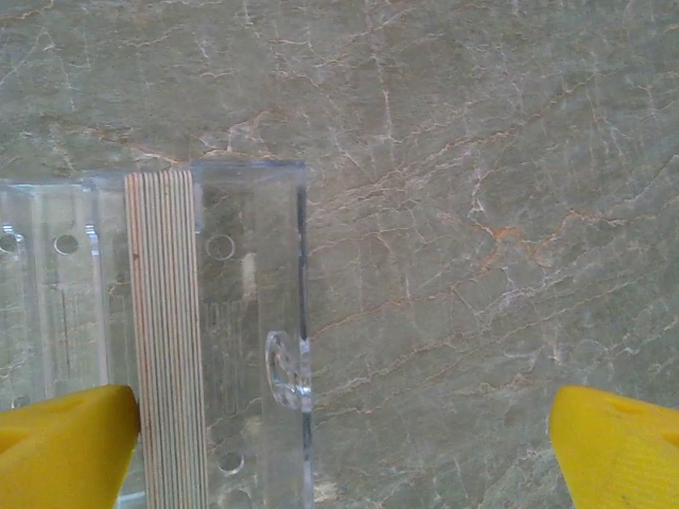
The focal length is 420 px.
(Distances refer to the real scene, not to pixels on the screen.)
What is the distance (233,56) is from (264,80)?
0.015 meters

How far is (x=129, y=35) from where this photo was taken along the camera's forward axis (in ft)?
0.530

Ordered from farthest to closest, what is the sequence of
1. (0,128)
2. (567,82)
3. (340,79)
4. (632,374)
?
1. (632,374)
2. (567,82)
3. (340,79)
4. (0,128)

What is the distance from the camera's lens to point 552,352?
0.787 ft

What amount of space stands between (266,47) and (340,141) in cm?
5.1

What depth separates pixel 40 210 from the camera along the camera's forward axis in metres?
0.157

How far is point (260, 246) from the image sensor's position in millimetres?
184

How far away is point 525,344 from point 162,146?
211 millimetres

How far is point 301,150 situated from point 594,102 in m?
0.176

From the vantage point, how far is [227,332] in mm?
182

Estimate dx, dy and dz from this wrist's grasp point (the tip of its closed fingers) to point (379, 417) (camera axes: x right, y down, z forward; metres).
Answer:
(0.017, 0.048, 0.114)

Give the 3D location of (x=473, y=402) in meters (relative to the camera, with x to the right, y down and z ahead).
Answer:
(0.071, 0.083, 0.225)

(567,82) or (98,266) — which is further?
(567,82)

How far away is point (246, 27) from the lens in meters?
0.175

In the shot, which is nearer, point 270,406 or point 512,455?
point 270,406

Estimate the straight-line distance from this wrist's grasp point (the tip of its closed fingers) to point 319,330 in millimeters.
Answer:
102

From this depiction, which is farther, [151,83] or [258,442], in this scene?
[258,442]

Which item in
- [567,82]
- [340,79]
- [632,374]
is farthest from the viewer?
[632,374]

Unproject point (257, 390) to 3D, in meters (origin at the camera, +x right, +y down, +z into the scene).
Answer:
(-0.039, 0.064, 0.188)

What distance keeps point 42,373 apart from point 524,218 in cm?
23.6

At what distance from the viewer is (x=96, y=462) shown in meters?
0.079

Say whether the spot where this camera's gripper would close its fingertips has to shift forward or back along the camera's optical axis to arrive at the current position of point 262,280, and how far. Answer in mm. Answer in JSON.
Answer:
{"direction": "forward", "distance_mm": 92}

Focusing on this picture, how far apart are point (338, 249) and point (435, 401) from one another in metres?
0.097

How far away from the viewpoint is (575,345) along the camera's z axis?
0.245 m

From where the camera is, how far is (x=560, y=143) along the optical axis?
0.758 feet

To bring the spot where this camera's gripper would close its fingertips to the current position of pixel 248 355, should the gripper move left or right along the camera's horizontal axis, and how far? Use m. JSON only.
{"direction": "left", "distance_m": 0.043}

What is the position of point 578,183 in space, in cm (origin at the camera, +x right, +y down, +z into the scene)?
(13.5, -3.9, 23.7)
